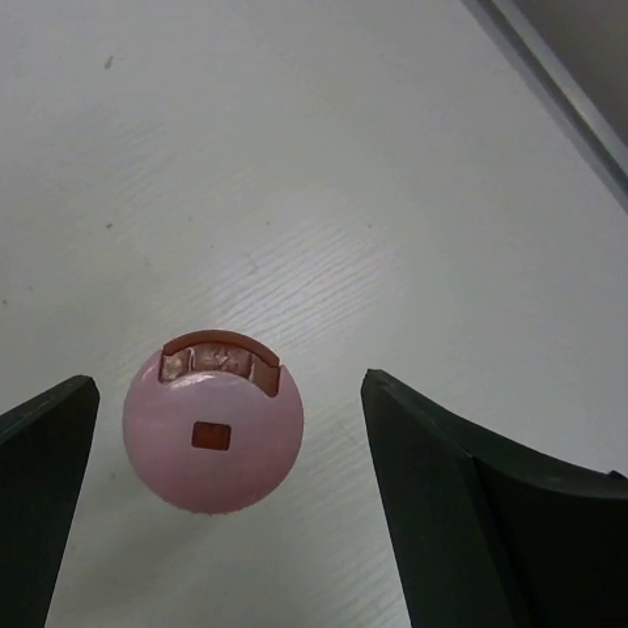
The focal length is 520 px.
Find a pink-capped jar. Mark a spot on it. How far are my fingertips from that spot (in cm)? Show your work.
Where the fingertips would meet: at (228, 385), depth ≈ 14.9 cm
Pink-capped jar: at (212, 404), depth ≈ 13.1 cm
Ahead = object depth - fingertip depth = 13.1 - 14.9 = -1.8 cm
Right of the fingertips ≈ -0.3 cm
Down from the fingertips ≈ 0.3 cm
Total distance = √(ahead² + right² + down²) = √((-1.8)² + (-0.3)² + 0.3²) = 1.8 cm
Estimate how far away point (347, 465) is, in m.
0.234
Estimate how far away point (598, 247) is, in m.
0.260
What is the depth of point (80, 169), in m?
0.257
